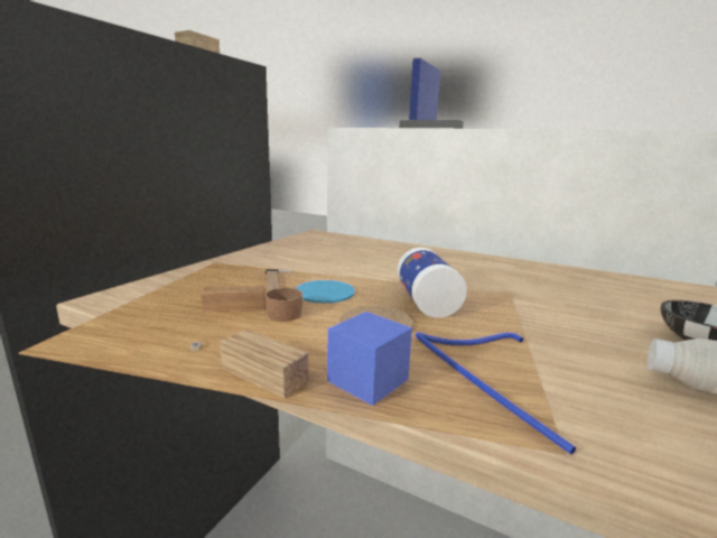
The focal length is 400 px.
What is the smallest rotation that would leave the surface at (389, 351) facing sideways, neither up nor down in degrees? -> 0
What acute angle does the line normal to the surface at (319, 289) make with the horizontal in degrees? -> 90
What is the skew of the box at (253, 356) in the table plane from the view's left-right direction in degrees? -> 33
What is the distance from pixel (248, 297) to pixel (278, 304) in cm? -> 5
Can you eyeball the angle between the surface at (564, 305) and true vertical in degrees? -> 90
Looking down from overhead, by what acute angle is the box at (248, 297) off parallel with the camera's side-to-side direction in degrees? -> 7
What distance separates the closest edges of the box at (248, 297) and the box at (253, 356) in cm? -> 11
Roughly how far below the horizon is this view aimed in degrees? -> 17
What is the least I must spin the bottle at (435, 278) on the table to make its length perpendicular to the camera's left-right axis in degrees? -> 8
